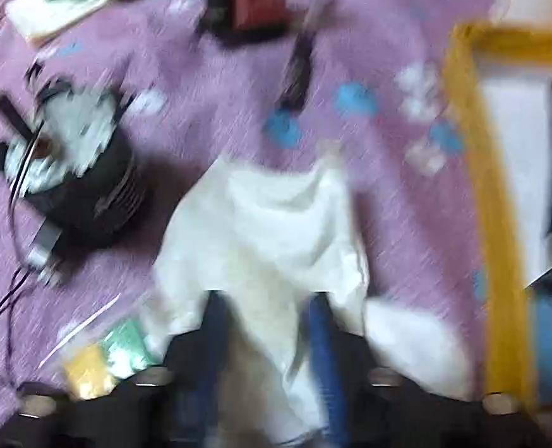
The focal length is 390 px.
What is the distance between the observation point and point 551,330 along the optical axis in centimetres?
10.3

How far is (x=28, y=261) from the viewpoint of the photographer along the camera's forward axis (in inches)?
5.93

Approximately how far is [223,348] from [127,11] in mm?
313

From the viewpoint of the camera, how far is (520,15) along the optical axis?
0.704 feet

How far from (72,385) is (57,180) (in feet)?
0.259

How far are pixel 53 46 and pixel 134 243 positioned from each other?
0.774 feet

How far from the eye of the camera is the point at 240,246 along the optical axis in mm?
142

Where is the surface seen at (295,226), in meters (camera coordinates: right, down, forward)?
(0.007, 0.001, 0.146)

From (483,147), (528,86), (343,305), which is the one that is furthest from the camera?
(528,86)

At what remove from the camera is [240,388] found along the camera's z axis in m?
0.100

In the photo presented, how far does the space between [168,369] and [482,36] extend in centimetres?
22.4

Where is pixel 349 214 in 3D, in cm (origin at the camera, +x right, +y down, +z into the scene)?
(2.7, -0.3, 14.1)

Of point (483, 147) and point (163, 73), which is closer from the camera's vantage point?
point (483, 147)

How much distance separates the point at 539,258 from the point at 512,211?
0.050m

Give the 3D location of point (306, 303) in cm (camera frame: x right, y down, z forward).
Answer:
(0.9, 2.5, 11.8)

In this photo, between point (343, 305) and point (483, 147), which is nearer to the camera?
point (343, 305)

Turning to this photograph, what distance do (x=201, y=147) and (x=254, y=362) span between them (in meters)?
0.124

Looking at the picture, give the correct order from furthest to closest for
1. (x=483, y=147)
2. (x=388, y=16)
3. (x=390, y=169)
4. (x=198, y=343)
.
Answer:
(x=388, y=16)
(x=390, y=169)
(x=483, y=147)
(x=198, y=343)

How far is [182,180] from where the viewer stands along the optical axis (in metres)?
0.184

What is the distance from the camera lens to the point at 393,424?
0.066 metres

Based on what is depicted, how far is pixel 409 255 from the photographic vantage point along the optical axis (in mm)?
155

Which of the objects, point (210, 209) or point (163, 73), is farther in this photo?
point (163, 73)

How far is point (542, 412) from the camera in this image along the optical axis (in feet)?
0.326
